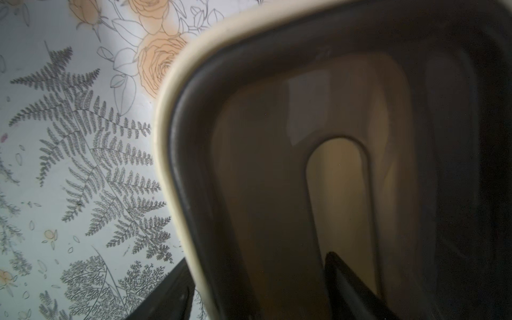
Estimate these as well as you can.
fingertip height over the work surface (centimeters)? 4.7 cm
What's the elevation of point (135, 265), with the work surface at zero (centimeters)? 0.0 cm
